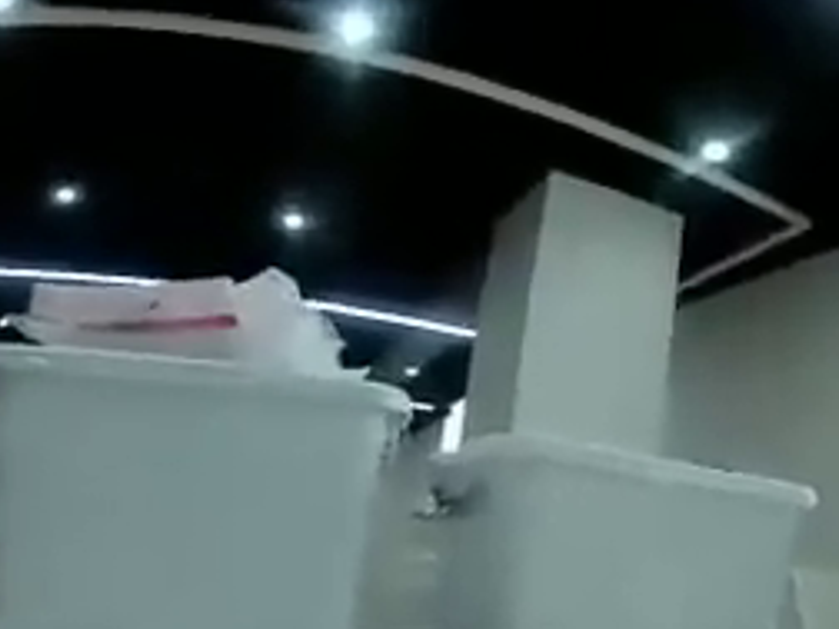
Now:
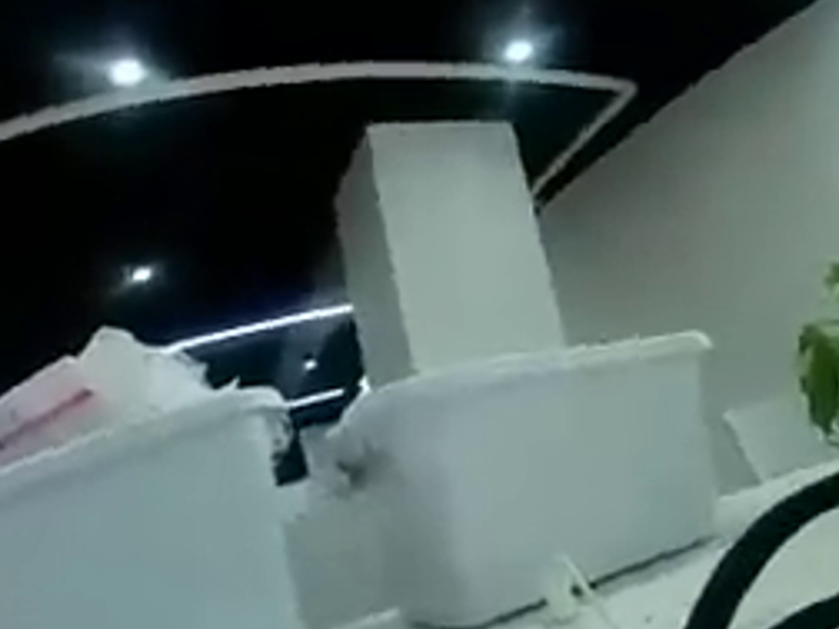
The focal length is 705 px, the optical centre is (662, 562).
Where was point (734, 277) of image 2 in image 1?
[838, 438]
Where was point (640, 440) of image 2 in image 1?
[722, 573]
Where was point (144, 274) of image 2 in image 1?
[297, 221]
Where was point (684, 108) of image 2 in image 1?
out of view
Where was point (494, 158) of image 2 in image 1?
[655, 244]
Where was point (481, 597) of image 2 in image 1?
out of view
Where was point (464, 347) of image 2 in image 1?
[569, 417]
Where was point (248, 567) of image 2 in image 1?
[320, 549]
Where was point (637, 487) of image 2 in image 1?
[703, 615]
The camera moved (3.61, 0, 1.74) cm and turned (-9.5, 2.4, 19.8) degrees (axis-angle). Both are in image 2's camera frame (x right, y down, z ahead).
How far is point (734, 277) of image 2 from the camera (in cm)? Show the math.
Match in image 1: (838, 438)
Lens distortion: too large to triangulate
Depth ≈ 326.1 cm
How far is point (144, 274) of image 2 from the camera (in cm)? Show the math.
Match in image 1: (297, 221)
Lens distortion: too large to triangulate
Depth ≈ 324.0 cm
